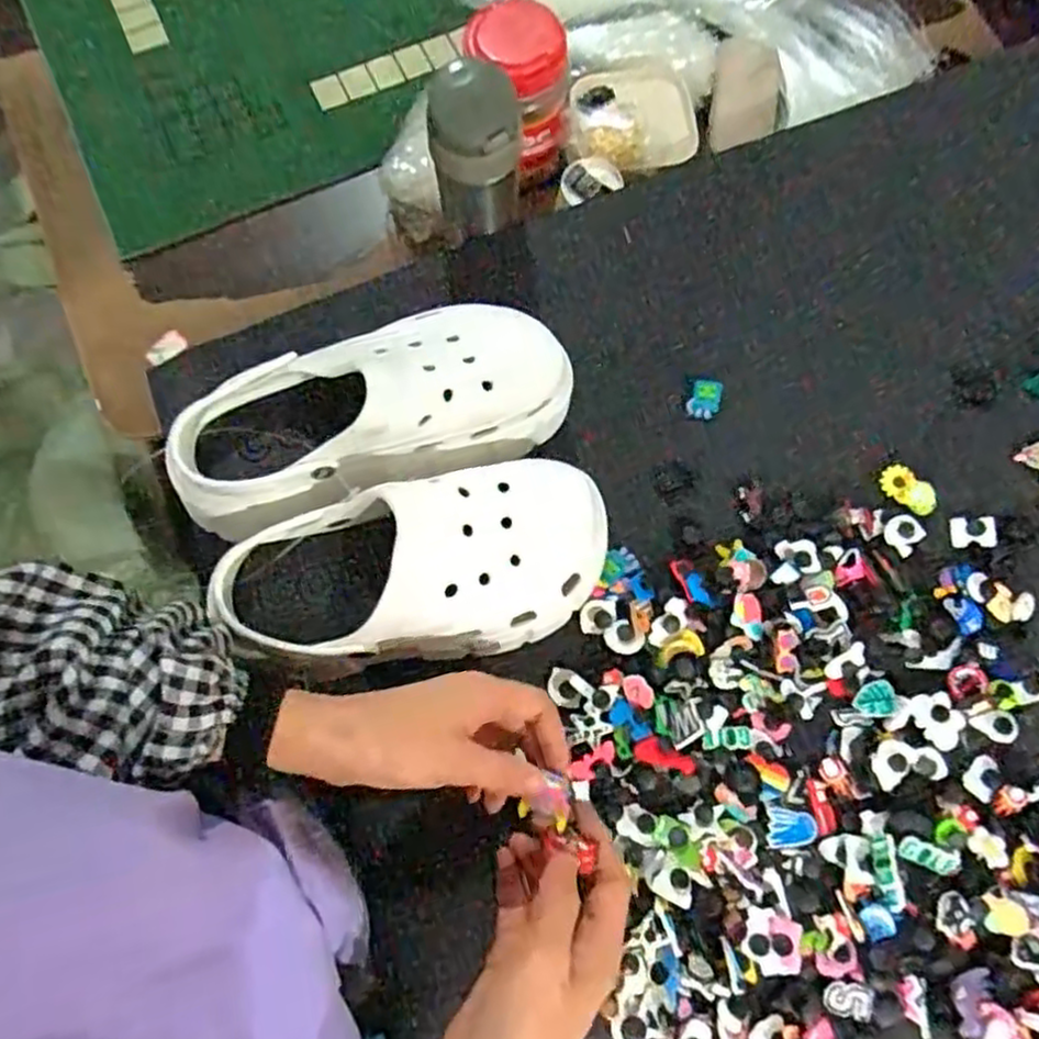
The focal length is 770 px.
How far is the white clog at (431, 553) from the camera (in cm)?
47.1
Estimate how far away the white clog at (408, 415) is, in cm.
50.2
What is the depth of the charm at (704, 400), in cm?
56.5
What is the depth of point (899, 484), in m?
0.54
